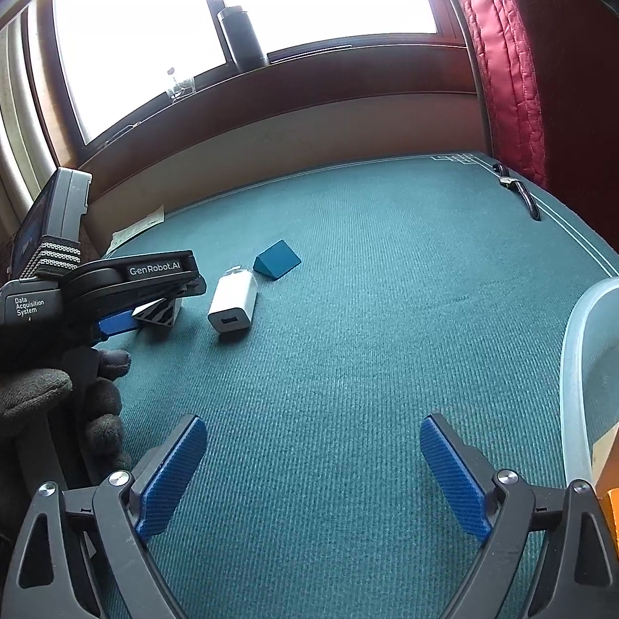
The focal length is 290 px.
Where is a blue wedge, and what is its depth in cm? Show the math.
Position in the image: (276, 260)
Endpoints: (265, 249), (284, 275)
Apparent size = sqrt((284 - 265)^2 + (275 - 249)^2) = 32 px
Real size ≈ 2.8 cm
Depth = focal length * real size / apparent size = 290 * 2.8 / 32 = 25.4 cm
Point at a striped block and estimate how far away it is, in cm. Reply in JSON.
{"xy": [161, 314], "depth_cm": 22.1}
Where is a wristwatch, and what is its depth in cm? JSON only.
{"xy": [521, 191], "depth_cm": 24.5}
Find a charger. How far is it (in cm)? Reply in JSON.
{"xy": [234, 310], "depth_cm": 19.6}
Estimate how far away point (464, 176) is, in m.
0.330
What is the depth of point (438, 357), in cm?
15.2
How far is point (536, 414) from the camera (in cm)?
11.2
